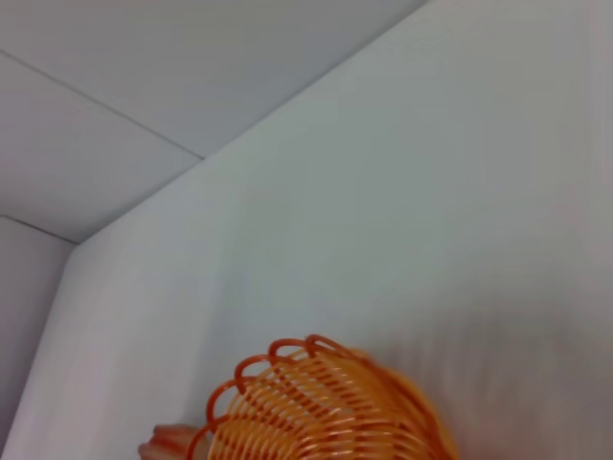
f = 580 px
Pixel (x=169, y=43) — depth? Tell me briefly.
Answer: Close to 49.1 cm.
Pixel (x=318, y=83) — depth? Tell me briefly.
Answer: Close to 50.8 cm.
Pixel (x=143, y=156) — depth? Tell me briefly.
Answer: Close to 67.8 cm.
